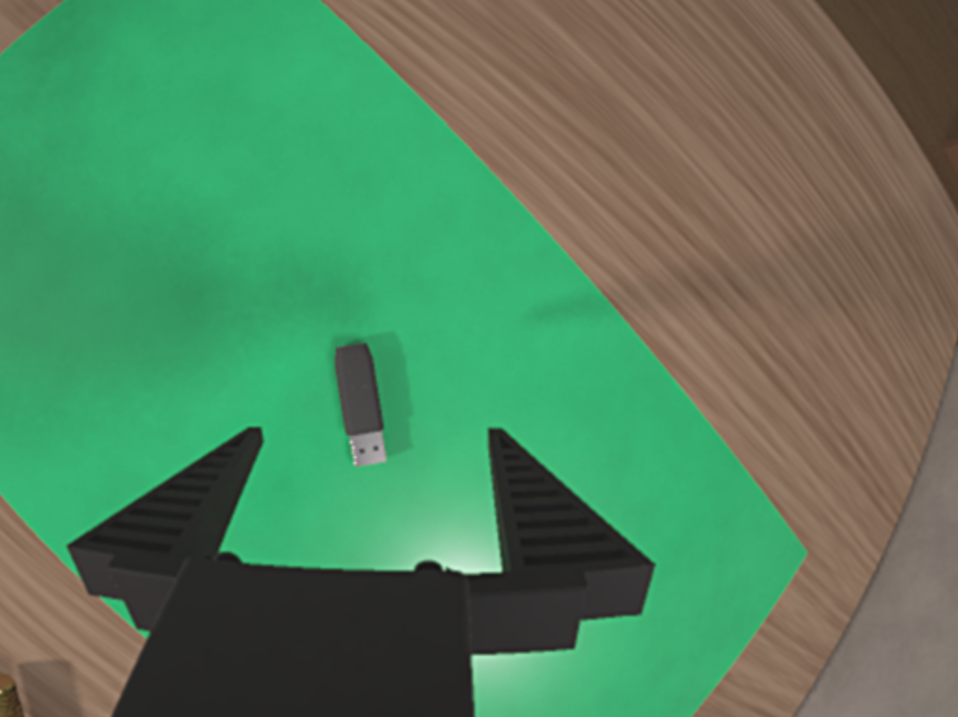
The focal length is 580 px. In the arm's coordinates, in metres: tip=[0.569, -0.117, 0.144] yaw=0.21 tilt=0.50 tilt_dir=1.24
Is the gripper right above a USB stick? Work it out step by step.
USB stick: pixel (360, 403)
Going straight down, the gripper lands at: (349, 418)
Offset right in the picture ≈ 0.004 m
Offset up in the picture ≈ 0.005 m
Picture right, in the arm's axes = (cos(yaw), sin(yaw)) = (cos(0.21), sin(0.21)) = (0.978, 0.208)
Picture up, in the arm's axes = (-sin(yaw), cos(yaw)) = (-0.208, 0.978)
Move = offset right * picture right + offset up * picture up = 0.004 * (0.978, 0.208) + 0.005 * (-0.208, 0.978) = (0.003, 0.006) m
Target = tip + move = (0.569, -0.117) + (0.003, 0.006) = (0.572, -0.111) m
Length of the move = sqrt(0.003^2 + 0.006^2) = 0.007 m
Lined up (within 0.02 m)? 0.007 < 0.02, so yes
